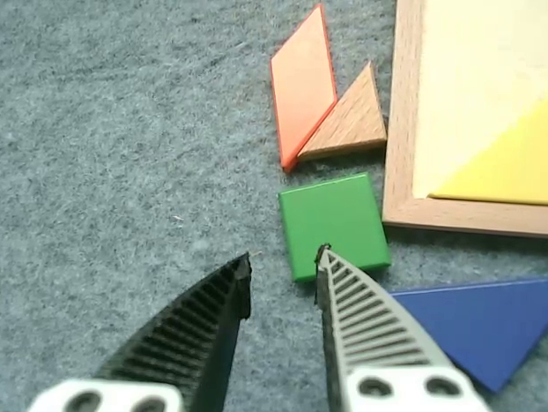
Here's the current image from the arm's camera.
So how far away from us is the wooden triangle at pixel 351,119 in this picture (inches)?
6 in.
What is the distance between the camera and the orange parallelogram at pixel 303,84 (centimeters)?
16 cm.
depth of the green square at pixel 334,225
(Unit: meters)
0.15 m.
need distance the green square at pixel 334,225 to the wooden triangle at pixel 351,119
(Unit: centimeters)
4 cm.
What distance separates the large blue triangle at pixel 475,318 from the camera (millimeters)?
128 mm.
